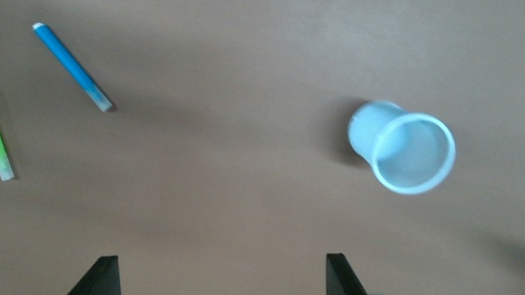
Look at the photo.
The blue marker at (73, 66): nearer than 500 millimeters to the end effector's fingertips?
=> Yes
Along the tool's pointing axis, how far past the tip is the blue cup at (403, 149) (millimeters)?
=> 301
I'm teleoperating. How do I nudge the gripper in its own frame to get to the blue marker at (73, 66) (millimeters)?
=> left 204, up 111, forward 294
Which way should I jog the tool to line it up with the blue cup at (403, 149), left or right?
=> right
